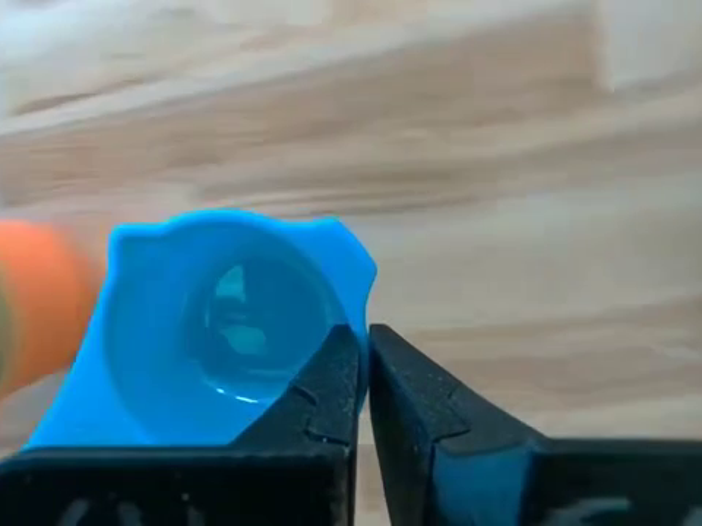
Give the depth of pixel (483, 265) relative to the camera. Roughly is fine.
20 cm

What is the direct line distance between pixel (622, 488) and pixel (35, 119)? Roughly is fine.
28 cm

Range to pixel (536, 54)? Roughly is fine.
18 cm

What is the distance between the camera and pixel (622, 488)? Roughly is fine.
4 cm

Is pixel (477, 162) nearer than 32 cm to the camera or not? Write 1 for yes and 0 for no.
1

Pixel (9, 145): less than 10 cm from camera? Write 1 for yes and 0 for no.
0

